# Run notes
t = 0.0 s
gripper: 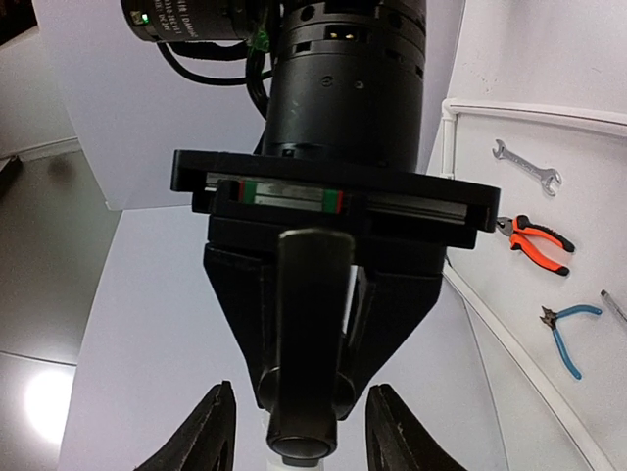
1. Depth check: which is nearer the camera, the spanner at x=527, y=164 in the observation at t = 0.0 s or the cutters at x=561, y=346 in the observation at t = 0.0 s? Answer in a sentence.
Between the spanner at x=527, y=164 in the observation at t = 0.0 s and the cutters at x=561, y=346 in the observation at t = 0.0 s, the lens is nearest to the cutters.
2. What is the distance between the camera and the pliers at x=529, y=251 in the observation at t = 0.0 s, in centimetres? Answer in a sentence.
The pliers at x=529, y=251 in the observation at t = 0.0 s appears at a camera distance of 43.0 centimetres.
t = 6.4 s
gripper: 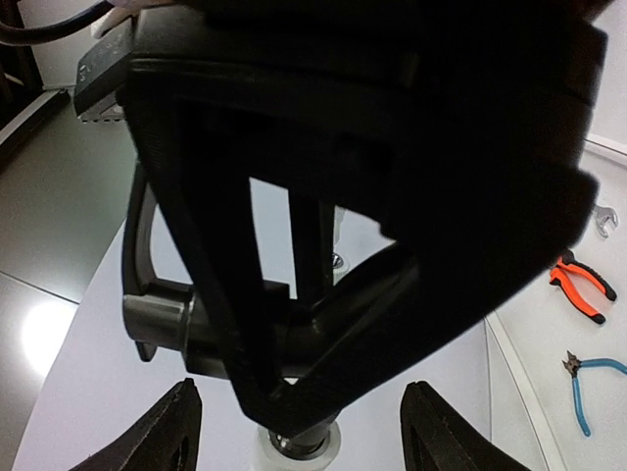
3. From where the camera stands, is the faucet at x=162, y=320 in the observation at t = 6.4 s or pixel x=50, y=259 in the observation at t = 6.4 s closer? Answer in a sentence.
Of the faucet at x=162, y=320 in the observation at t = 6.4 s and pixel x=50, y=259 in the observation at t = 6.4 s, nearest the camera position is the faucet at x=162, y=320 in the observation at t = 6.4 s.
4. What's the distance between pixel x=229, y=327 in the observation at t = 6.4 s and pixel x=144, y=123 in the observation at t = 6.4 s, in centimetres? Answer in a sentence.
The Euclidean distance from pixel x=229, y=327 in the observation at t = 6.4 s to pixel x=144, y=123 in the observation at t = 6.4 s measures 4.1 centimetres.
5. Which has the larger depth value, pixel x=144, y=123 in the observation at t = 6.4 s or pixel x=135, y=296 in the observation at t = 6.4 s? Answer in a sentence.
Of pixel x=144, y=123 in the observation at t = 6.4 s and pixel x=135, y=296 in the observation at t = 6.4 s, the one sitting further away is pixel x=135, y=296 in the observation at t = 6.4 s.
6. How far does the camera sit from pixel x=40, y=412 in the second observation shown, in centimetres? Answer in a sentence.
The range from the camera to pixel x=40, y=412 in the second observation shown is 47.4 centimetres.
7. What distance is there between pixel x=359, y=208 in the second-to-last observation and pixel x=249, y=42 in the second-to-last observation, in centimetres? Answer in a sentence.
The Euclidean distance from pixel x=359, y=208 in the second-to-last observation to pixel x=249, y=42 in the second-to-last observation measures 8.2 centimetres.
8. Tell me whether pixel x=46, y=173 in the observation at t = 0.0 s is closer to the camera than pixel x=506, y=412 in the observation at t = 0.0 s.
Nope
